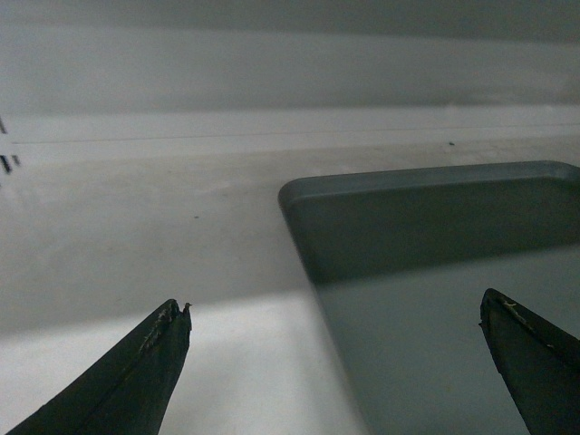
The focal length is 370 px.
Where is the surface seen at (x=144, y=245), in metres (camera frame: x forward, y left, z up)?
(0.281, 0.117, -0.017)

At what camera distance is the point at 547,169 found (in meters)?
0.421

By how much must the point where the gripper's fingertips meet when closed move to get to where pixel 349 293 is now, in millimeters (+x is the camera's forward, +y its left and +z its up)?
(149, -28, -25)

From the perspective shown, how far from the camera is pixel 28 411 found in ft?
0.580

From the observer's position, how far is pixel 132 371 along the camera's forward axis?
73 millimetres

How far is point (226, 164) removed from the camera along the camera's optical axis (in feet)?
1.292

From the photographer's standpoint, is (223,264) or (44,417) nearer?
(44,417)

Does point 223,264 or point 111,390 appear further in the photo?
point 223,264

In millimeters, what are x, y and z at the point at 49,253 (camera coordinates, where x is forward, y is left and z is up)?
(267, 181, -22)

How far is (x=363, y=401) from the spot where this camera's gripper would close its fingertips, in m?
0.114

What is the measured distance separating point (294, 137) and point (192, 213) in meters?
0.164

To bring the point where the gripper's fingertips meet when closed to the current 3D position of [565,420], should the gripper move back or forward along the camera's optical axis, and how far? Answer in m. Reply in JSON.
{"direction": "back", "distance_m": 0.026}

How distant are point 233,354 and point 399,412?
94mm

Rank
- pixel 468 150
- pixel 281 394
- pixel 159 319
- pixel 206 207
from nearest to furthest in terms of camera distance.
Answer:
pixel 159 319 → pixel 281 394 → pixel 206 207 → pixel 468 150

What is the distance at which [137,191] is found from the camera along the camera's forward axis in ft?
1.115

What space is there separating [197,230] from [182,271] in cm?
4.8

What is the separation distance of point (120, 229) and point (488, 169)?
0.378 meters

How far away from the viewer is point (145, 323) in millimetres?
84

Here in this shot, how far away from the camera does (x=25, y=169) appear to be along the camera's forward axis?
0.355 m

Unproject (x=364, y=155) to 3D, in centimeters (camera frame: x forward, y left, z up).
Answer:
(43.8, -8.2, 8.1)

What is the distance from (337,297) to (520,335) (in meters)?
0.164

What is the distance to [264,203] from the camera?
0.339 meters

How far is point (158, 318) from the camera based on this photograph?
0.281 feet

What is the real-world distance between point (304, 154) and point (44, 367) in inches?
12.35

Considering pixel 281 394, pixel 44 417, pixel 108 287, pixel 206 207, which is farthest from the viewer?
pixel 206 207

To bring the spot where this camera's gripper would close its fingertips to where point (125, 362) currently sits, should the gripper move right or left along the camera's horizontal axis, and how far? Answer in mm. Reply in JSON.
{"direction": "left", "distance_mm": 43}

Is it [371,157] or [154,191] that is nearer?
[154,191]
